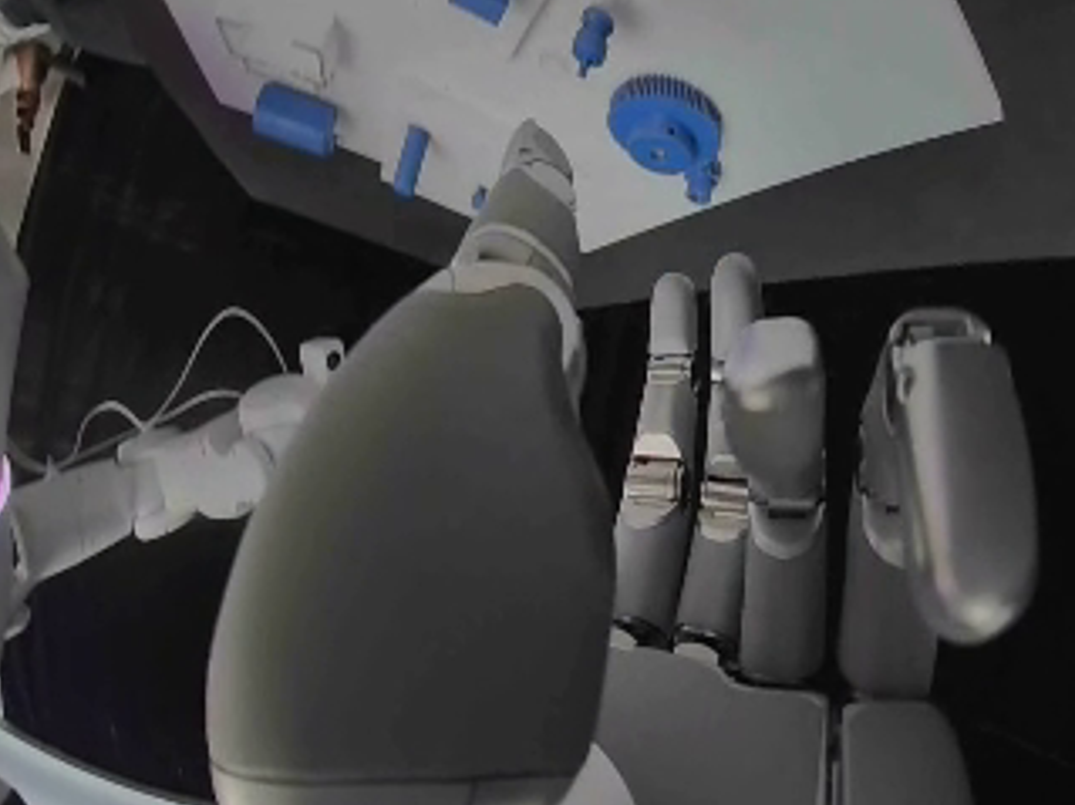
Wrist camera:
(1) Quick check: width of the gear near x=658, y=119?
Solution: 5.7 centimetres
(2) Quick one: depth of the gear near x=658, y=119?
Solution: 19.9 centimetres
